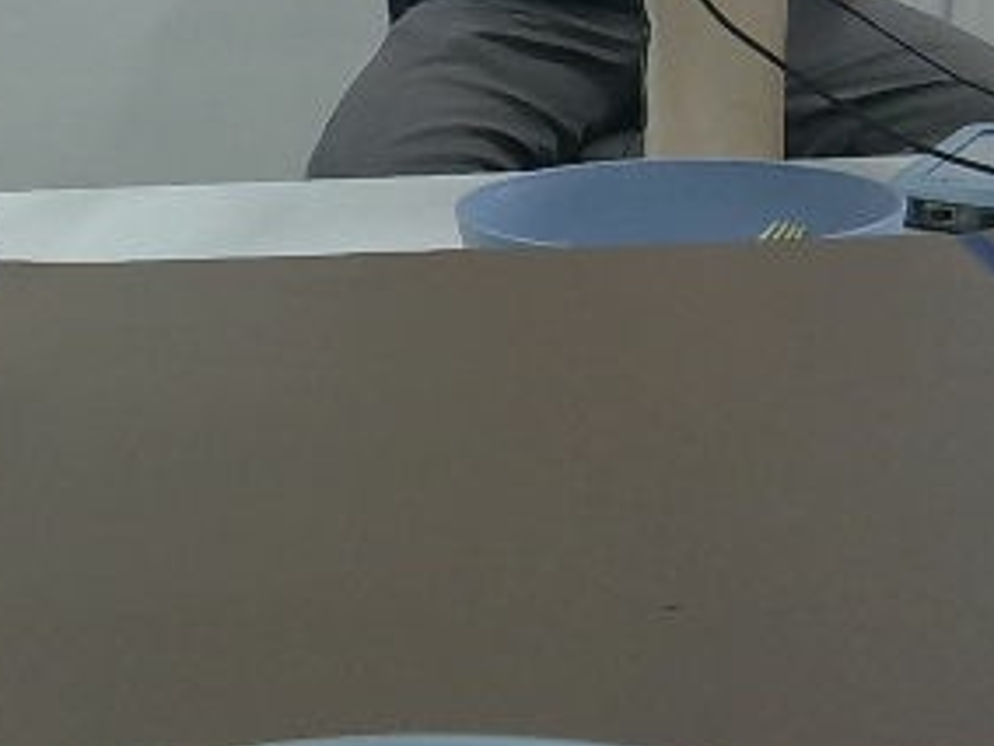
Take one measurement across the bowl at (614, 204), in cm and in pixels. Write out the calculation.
Actual size ≈ 19.7 cm
Opposite edges: (456, 211), (893, 191)
Size in pixels = √((893 − 456)² + (211 − 191)²) = 437 px
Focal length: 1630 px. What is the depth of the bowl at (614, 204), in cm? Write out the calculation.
Depth = focal length × actual size ÷ size in pixels = 1630 × 19.7 ÷ 437 = 73.5 cm
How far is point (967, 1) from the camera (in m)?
2.381
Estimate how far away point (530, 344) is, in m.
0.523
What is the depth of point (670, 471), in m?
0.415
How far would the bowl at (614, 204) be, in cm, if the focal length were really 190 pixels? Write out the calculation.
Depth = focal length × actual size ÷ size in pixels = 190 × 19.7 ÷ 437 = 8.6 cm
